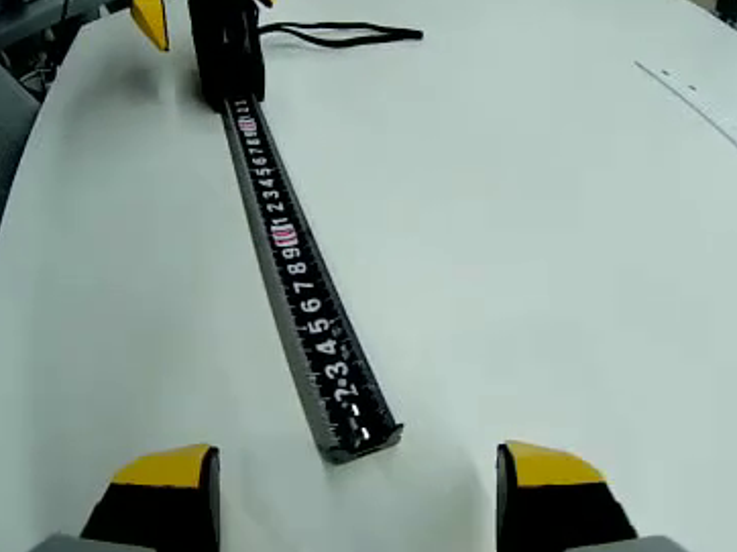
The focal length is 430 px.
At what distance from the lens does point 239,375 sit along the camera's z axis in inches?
6.41

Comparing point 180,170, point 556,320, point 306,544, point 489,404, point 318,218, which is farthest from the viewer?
point 180,170

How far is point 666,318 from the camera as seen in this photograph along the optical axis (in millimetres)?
174

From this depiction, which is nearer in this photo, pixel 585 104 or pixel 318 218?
pixel 318 218

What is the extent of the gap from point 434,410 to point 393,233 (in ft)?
0.287

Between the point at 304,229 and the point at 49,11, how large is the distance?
1072mm

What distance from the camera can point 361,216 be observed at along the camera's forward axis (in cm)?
21.1

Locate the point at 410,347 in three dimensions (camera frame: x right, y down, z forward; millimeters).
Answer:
(17, 29, 171)

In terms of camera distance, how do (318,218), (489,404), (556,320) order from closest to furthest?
(489,404)
(556,320)
(318,218)

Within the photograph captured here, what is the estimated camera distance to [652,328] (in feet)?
0.563

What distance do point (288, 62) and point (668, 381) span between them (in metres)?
0.335

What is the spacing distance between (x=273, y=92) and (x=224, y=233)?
0.133 m

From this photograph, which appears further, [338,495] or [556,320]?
[556,320]

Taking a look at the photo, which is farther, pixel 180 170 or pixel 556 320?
pixel 180 170

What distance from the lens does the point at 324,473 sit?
0.464ft

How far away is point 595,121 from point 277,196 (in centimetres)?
23.0

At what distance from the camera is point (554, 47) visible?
1.117ft

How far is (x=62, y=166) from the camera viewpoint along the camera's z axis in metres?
0.246

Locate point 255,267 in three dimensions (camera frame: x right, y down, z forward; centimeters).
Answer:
(-5.2, -0.3, 19.3)

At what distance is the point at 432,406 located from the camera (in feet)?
0.513

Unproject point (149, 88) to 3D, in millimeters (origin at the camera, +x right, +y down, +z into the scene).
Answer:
(-181, -152, 299)

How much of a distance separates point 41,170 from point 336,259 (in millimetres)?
242

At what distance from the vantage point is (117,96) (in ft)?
0.974
